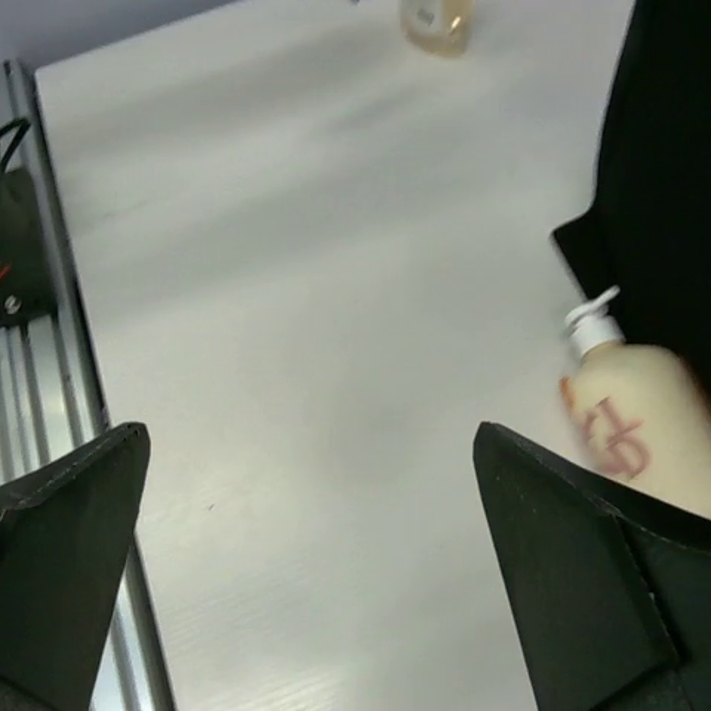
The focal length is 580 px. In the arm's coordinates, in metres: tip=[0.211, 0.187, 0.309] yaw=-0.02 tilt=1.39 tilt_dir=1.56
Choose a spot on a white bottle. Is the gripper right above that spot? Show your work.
White bottle: at (640, 411)
Where the gripper would land: (348, 596)
Gap right in the image ≈ 0.190 m
Gap up in the image ≈ 0.093 m
Image right, in the arm's axes = (cos(yaw), sin(yaw)) = (cos(-0.02), sin(-0.02)) = (1.000, -0.020)
Image up, in the arm's axes = (-sin(yaw), cos(yaw)) = (0.020, 1.000)
Move = gap right · image right + gap up · image up = 0.190 · (1.000, -0.020) + 0.093 · (0.020, 1.000) = (0.192, 0.089) m
Target = tip + move = (0.211, 0.187) + (0.192, 0.089) = (0.403, 0.276) m
Length of the move = √(0.192² + 0.089²) = 0.212 m
Lined up (within 0.02 m)? 0.212 ≥ 0.02, so no
